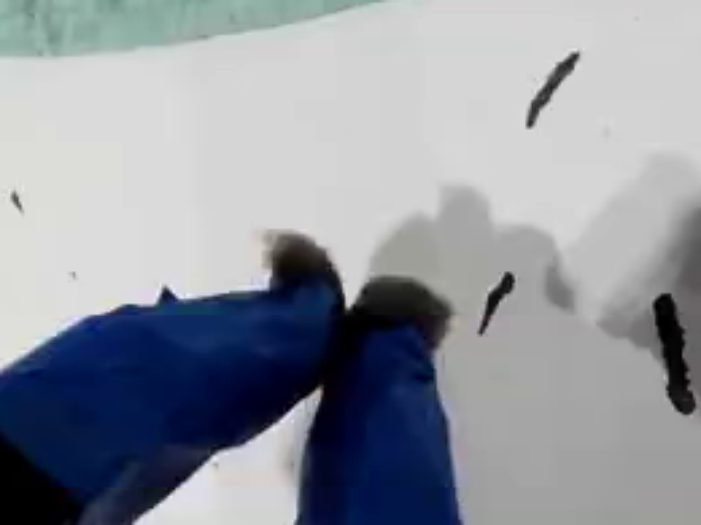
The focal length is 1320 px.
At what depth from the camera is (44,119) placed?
0.219 meters

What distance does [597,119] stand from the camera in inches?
6.75

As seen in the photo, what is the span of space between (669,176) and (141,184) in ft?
0.273

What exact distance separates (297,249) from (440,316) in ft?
0.081

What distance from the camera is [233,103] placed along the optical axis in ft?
0.654

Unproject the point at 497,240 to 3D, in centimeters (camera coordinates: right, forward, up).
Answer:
(2.0, 17.9, 0.3)

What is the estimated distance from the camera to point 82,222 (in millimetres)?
216

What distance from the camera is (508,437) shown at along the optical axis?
0.590ft

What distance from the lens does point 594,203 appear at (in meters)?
0.172

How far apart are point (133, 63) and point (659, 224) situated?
8.7 cm

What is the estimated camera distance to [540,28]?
0.175 m

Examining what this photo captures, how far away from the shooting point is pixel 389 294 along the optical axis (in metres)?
0.187

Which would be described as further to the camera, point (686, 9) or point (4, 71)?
point (4, 71)

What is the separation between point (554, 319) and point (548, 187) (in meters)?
0.017

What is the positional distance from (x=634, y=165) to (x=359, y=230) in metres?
0.040

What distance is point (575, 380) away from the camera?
175mm

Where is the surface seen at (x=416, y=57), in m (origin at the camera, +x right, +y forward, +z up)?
(0.009, 0.184, 0.028)

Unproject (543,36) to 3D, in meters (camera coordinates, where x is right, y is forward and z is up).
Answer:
(0.025, 0.175, 0.029)
